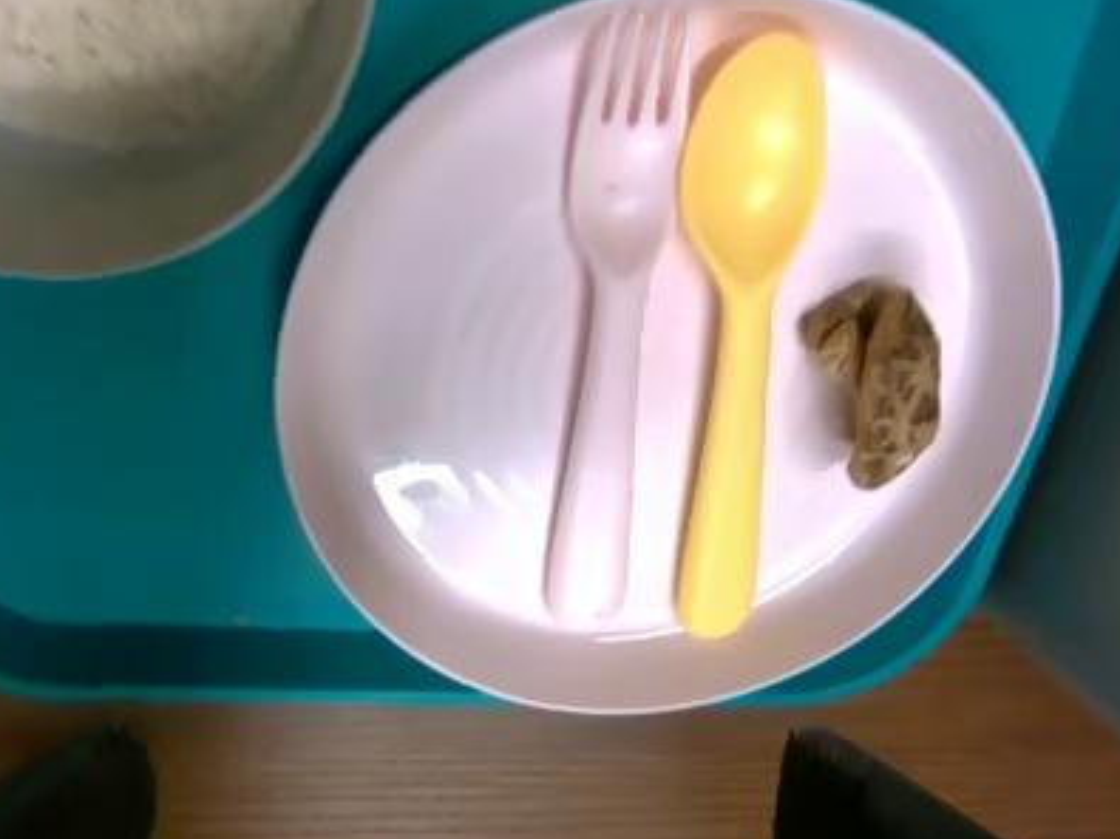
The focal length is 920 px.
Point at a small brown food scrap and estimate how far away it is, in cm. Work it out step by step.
Position in the image: (880, 378)
Edges: (852, 285), (912, 462)
Span in pixels = sqrt((912 - 852)^2 + (462 - 285)^2) = 187 px
Real span: about 4.5 cm
Distance from the camera = focal length * real span / span in pixels = 920 * 4.5 / 187 = 22.1 cm
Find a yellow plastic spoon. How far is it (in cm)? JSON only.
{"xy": [747, 293], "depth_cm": 21.8}
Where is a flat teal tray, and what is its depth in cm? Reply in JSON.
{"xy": [41, 491], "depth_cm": 24.0}
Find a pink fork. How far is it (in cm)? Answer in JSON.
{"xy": [608, 321], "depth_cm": 22.6}
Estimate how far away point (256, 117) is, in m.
0.192
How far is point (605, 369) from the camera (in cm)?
23.1
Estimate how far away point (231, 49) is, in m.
0.188
